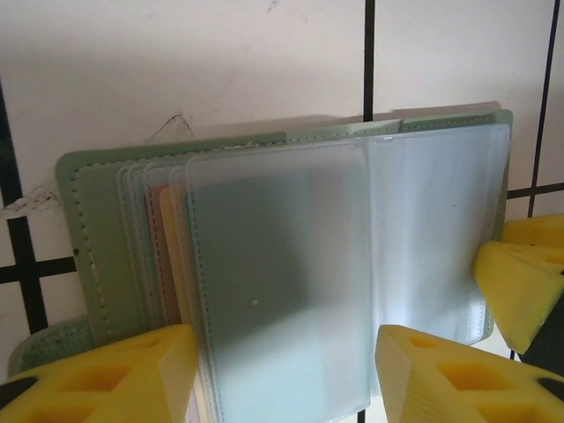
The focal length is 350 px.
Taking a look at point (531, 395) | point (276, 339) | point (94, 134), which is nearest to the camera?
point (531, 395)

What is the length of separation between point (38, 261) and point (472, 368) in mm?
99

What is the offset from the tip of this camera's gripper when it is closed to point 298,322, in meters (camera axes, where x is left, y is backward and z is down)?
(-0.004, -0.013, -0.001)

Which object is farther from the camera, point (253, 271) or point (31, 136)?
point (253, 271)

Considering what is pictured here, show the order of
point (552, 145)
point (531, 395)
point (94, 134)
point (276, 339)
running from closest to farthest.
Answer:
point (531, 395)
point (94, 134)
point (276, 339)
point (552, 145)

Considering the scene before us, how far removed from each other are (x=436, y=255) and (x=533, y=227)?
51mm

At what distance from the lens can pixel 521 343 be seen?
0.374 feet

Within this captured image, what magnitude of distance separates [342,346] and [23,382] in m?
0.088

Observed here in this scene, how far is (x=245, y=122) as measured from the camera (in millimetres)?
97

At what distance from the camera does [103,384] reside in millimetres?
72

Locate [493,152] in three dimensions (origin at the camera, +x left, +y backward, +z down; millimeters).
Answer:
(-85, -138, -24)

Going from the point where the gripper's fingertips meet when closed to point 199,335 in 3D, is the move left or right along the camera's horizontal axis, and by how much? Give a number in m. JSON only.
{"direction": "left", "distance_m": 0.023}

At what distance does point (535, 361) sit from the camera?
4.42 inches

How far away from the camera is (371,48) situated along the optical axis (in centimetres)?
11.1

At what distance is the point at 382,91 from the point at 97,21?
0.277ft

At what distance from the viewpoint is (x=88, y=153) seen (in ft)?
0.268

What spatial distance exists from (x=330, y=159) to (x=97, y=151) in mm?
62

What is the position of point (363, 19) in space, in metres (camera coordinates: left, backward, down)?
(-0.026, -0.108, -0.060)

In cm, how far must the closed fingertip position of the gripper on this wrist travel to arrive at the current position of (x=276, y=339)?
1.2

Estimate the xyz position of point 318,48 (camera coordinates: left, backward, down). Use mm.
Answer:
(-11, -103, -49)

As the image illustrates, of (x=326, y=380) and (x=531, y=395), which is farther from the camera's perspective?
(x=326, y=380)

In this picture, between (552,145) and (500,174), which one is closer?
(500,174)

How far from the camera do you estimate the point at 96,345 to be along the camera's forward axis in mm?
89

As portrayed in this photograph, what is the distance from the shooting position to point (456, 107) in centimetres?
13.2

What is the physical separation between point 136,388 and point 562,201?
20.9 cm

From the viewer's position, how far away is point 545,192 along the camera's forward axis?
0.169m

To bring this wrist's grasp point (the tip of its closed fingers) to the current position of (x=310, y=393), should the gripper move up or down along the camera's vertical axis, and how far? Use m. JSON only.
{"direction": "down", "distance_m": 0.025}
